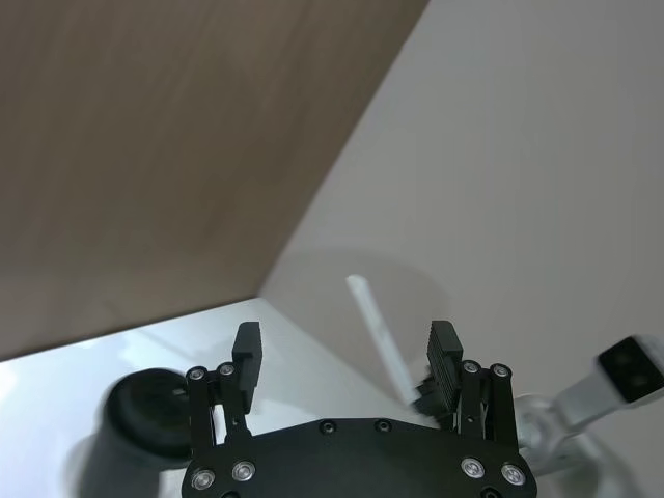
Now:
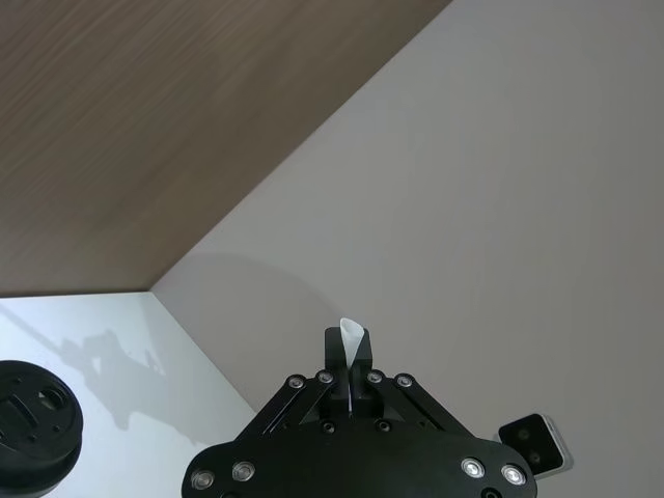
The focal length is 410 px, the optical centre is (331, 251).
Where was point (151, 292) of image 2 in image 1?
[261, 297]
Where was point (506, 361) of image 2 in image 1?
[625, 291]
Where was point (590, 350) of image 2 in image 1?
out of view
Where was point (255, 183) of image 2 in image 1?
[323, 176]
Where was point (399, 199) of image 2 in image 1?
[466, 152]
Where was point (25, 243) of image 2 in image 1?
[147, 278]
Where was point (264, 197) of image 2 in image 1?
[334, 188]
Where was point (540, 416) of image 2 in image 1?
[634, 339]
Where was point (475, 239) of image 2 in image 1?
[558, 170]
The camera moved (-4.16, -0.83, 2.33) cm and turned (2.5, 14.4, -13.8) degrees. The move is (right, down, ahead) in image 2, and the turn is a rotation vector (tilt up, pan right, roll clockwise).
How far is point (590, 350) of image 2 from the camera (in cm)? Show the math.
In image 1: out of view, so can't triangulate
Estimated depth ≈ 67.8 cm
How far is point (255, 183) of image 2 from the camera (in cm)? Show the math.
In image 1: (323, 176)
Lens distortion: small
Corrected for the turn = (323, 176) rotated by (-2.5, -14.4, 13.8) degrees = (235, 180)
Shift in x = 235 - 255 = -20 px
Pixels from centre = 235 - 331 = -96 px
Depth = (focal length · move right - pixels from centre · move ahead) / shift = (410 · (-4.16) - (-96) · 2.33) / (-20) = (-1705.6 - (-223.68)) / (-20) = -1481.92 / (-20) = 74.1 cm
